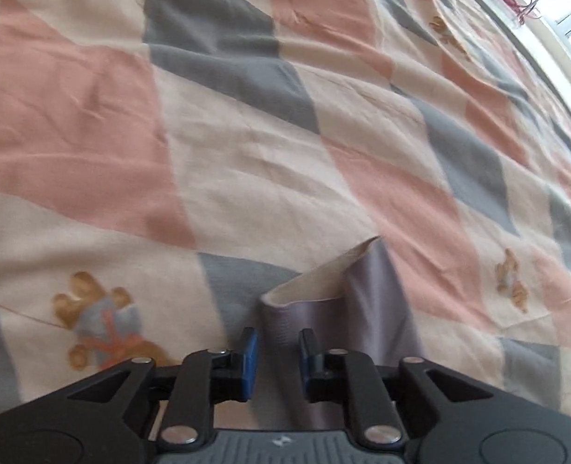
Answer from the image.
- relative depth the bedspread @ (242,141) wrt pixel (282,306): 2 inches
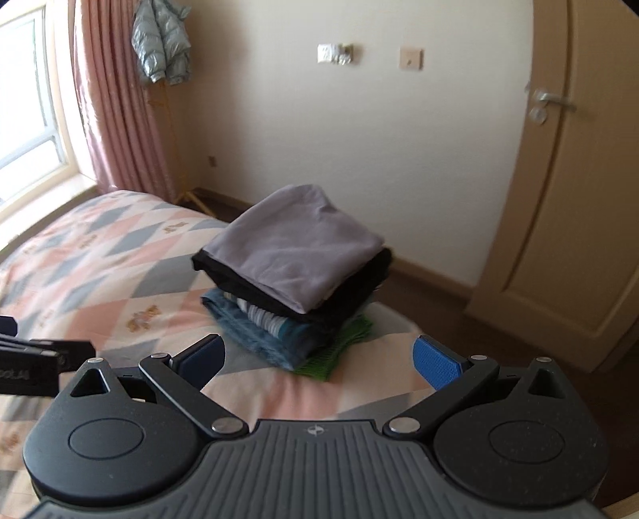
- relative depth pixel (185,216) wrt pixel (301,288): 19 inches
